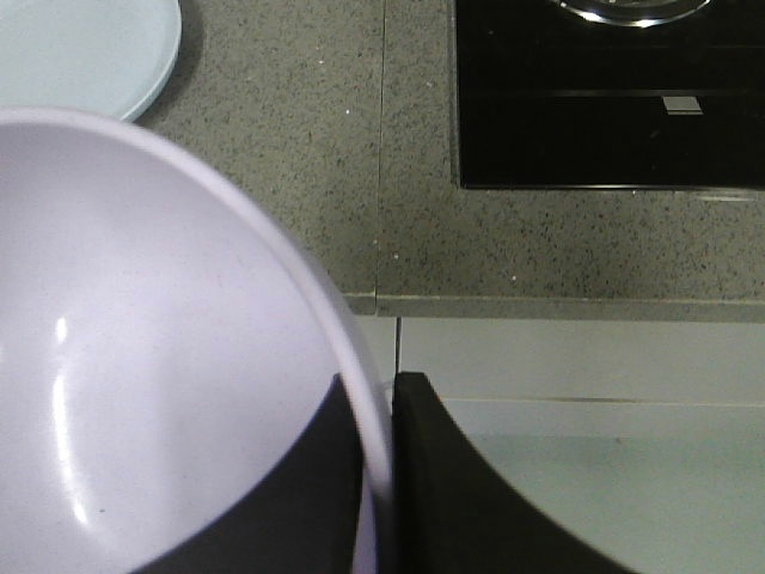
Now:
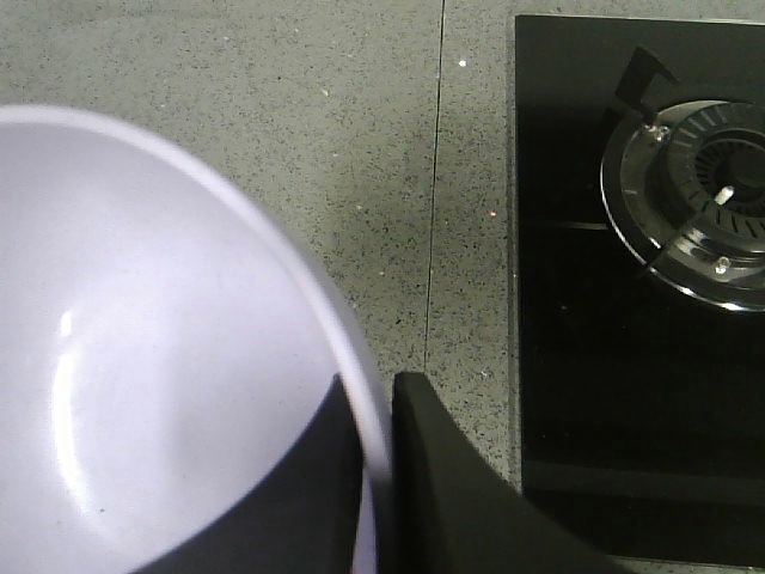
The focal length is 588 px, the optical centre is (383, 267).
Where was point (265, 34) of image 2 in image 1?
out of view
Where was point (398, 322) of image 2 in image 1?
[359, 54]
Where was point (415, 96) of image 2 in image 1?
out of view
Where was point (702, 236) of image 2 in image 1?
out of view
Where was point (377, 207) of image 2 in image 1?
out of view
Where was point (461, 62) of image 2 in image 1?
out of view
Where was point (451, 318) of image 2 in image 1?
[401, 49]
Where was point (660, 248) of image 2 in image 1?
out of view
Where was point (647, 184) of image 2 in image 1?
out of view
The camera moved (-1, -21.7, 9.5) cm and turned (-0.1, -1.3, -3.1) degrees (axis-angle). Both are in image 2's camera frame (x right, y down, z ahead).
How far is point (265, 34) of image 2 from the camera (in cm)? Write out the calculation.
Same point in image 1: out of view, so can't triangulate
Depth by eye ≈ 51.4 cm
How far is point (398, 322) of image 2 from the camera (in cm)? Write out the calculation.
Same point in image 1: (359, 54)
Lens distortion: small
With the camera's turn undone = (359, 54) rotated by (0.1, 1.3, 3.1) degrees = (384, 52)
Shift in y = 52 - 322 = -270 px
Pixels from centre = 52 - 267 = -215 px
Depth = (focal length × move down - pixels from centre × move ahead) / shift = (588 × (-21.7) - (-215) × 9.5) / (-270) = (-12759.6 - (-2042.5)) / (-270) = -10717.1 / (-270) = 39.7 cm
